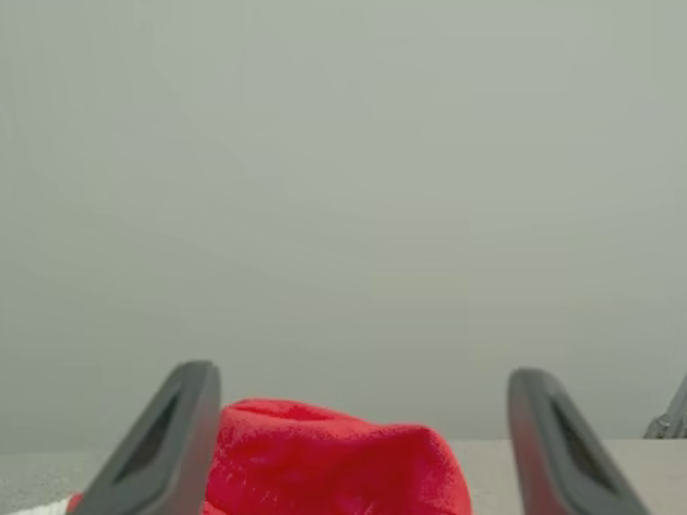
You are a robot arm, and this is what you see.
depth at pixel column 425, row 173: 76cm
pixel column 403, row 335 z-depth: 84cm
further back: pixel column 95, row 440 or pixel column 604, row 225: pixel column 604, row 225
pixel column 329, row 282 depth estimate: 76cm
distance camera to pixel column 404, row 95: 72cm
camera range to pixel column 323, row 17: 65cm
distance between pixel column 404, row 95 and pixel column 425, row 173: 9cm
